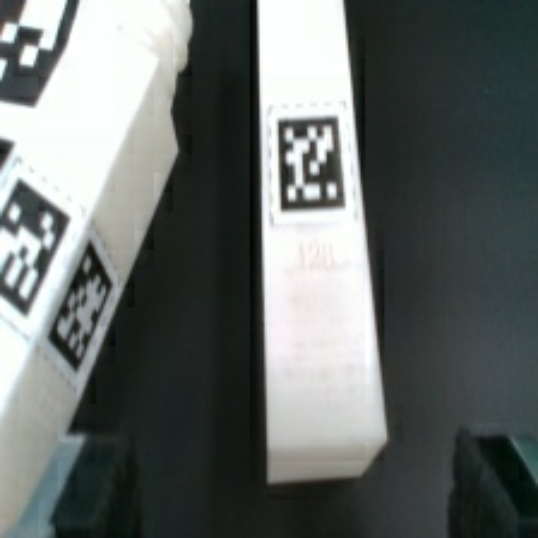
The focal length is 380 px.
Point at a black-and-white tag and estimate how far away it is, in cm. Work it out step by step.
Pixel: (311, 166)
Opposite edges: (270, 163), (351, 163)
Size in pixels = 351 - 270 = 81 px
Actual size ~ 2.5 cm
Depth = focal length * actual size / size in pixels = 380 * 2.5 / 81 = 11.7 cm
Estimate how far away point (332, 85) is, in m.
0.126
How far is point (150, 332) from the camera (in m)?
0.134
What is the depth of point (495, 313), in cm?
13.8
